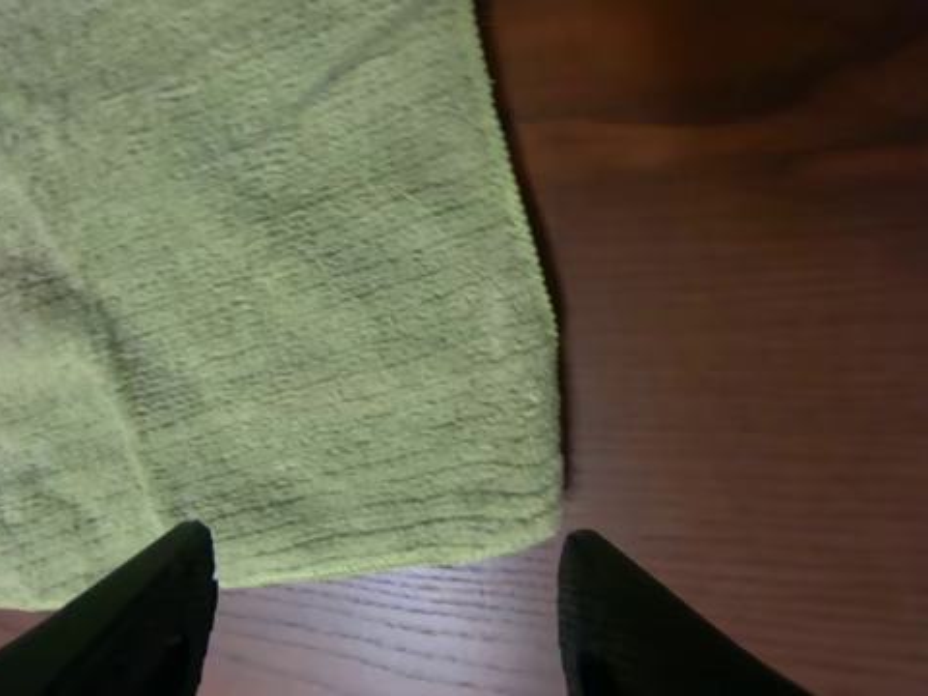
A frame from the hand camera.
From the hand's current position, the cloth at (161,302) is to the left.
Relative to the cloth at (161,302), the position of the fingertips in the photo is lower.
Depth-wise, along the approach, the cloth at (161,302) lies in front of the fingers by 12.3 centimeters.
